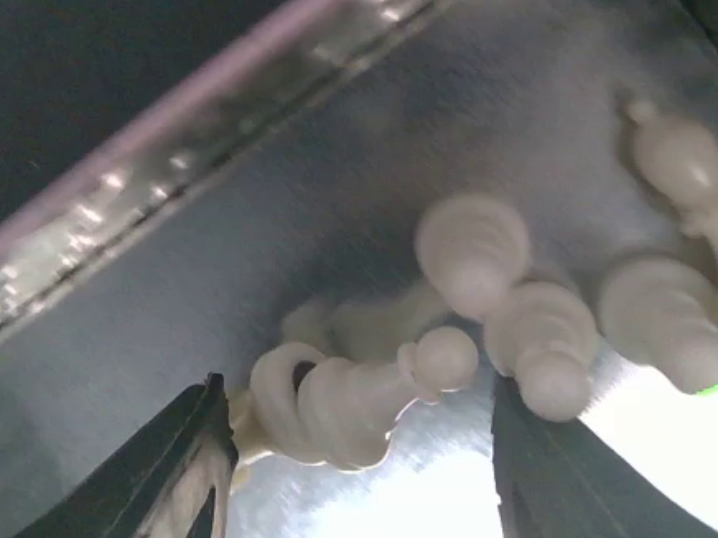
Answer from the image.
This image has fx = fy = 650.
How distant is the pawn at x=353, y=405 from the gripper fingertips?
0.003 m

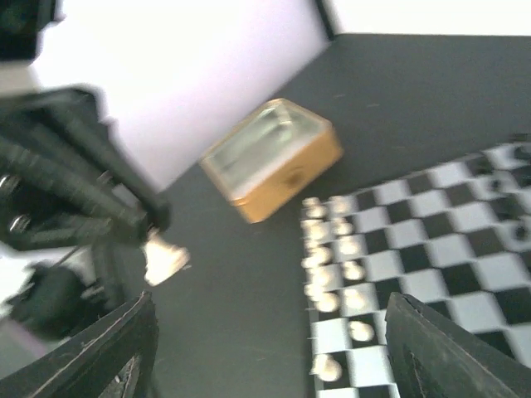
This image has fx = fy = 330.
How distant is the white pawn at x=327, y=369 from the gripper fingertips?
0.240 m

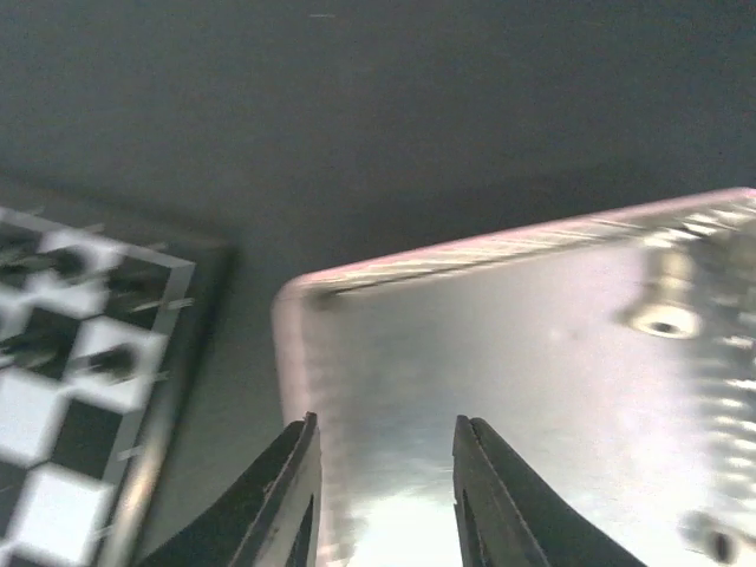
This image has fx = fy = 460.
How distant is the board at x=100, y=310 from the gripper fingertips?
0.157 m

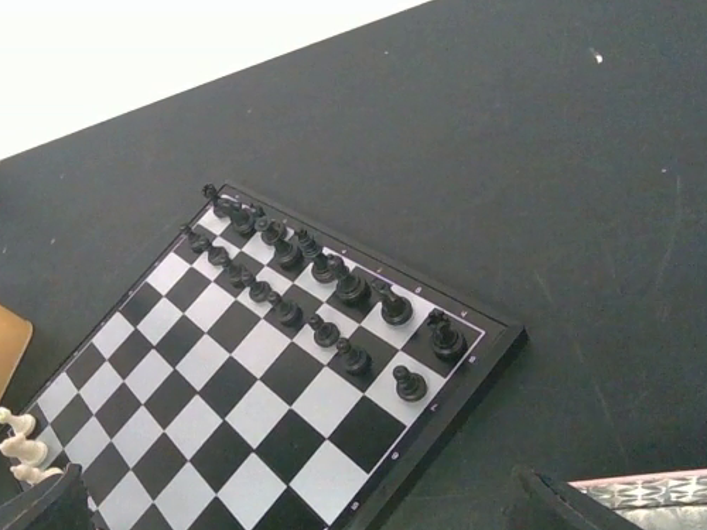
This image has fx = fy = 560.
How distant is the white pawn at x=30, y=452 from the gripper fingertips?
0.346 m

